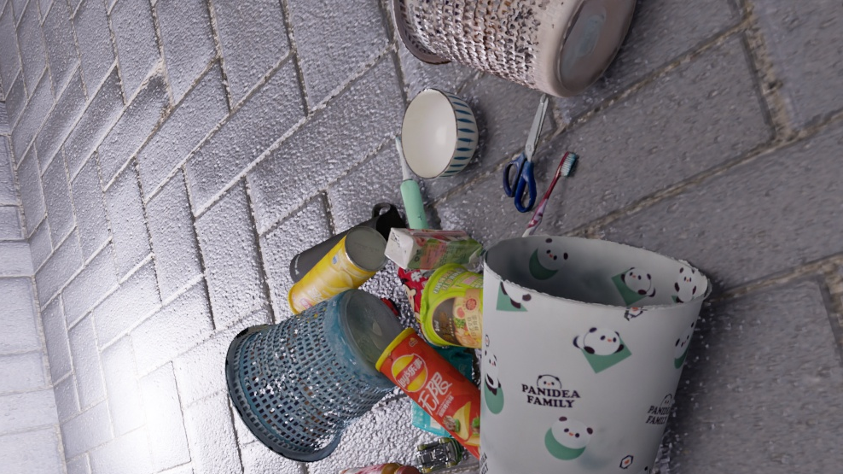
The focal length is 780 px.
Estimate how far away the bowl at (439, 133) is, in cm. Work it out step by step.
Edge pixels: (431, 88), (431, 178)
Physical size across the view: about 12.0 cm
Apparent size = 178 - 88 = 90 px
Distance = focal length * physical size / apparent size = 780 * 12.0 / 90 = 104.0 cm
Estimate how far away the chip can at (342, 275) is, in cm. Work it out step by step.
Edge pixels: (293, 313), (379, 233)
Physical size across the view: about 17.5 cm
Apparent size = sqrt((379 - 293)^2 + (313 - 233)^2) = 117 px
Distance = focal length * physical size / apparent size = 780 * 17.5 / 117 = 116.7 cm
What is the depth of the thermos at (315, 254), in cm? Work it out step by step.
Edge pixels: (289, 274), (398, 211)
Physical size across the view: about 19.8 cm
Apparent size = sqrt((398 - 289)^2 + (274 - 211)^2) = 126 px
Distance = focal length * physical size / apparent size = 780 * 19.8 / 126 = 122.6 cm
